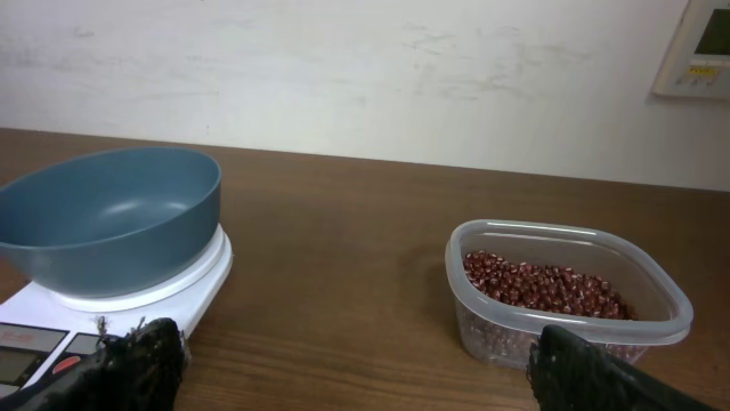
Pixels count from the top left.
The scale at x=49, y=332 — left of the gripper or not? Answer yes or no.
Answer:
Yes
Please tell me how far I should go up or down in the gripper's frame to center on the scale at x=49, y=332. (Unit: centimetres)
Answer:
The TCP, moving up or down in the end effector's frame to center on the scale at x=49, y=332, needs to go 12.6 cm down.
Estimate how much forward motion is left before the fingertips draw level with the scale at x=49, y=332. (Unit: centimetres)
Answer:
The gripper's remaining advance to be level with the scale at x=49, y=332 is 13.3 cm.
